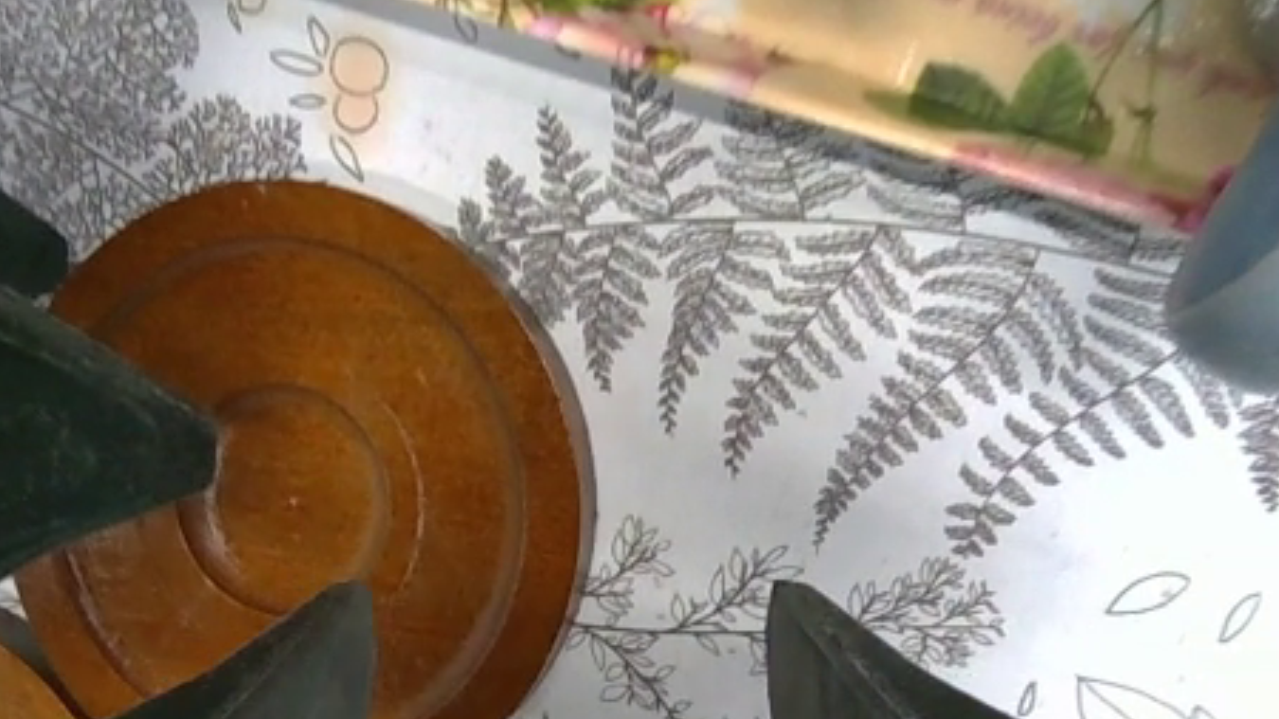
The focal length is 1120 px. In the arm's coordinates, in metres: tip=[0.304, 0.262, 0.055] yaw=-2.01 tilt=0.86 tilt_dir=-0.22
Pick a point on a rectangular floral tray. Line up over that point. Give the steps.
Rectangular floral tray: pixel (1041, 41)
Where the gripper would land: (629, 570)
Offset right in the image ≈ 0.063 m
Offset up in the image ≈ 0.083 m
Image right, in the arm's axes = (cos(yaw), sin(yaw)) = (cos(-2.01), sin(-2.01)) = (-0.425, -0.905)
Image up, in the arm's axes = (-sin(yaw), cos(yaw)) = (0.905, -0.425)
Move = offset right × image right + offset up × image up = 0.063 × (-0.425, -0.905) + 0.083 × (0.905, -0.425) = (0.048, -0.092) m
New position = tip + move = (0.304, 0.262) + (0.048, -0.092) = (0.352, 0.170) m
Length of the move = √(0.048² + (-0.092)²) = 0.104 m
Lined up before moving (within 0.02 m)? 0.104 ≥ 0.02, so no
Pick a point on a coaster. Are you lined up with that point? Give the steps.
Coaster: pixel (402, 456)
Where the gripper would land: (629, 570)
Offset right in the image ≈ -0.037 m
Offset up in the image ≈ 0.020 m
Image right, in the arm's axes = (cos(yaw), sin(yaw)) = (cos(-2.01), sin(-2.01)) = (-0.425, -0.905)
Image up, in the arm's axes = (-sin(yaw), cos(yaw)) = (0.905, -0.425)
Move = offset right × image right + offset up × image up = -0.037 × (-0.425, -0.905) + 0.020 × (0.905, -0.425) = (0.034, 0.025) m
New position = tip + move = (0.304, 0.262) + (0.034, 0.025) = (0.338, 0.287) m
Length of the move = √(0.034² + 0.025²) = 0.042 m
Lined up (within 0.02 m)? 0.042 ≥ 0.02, so no
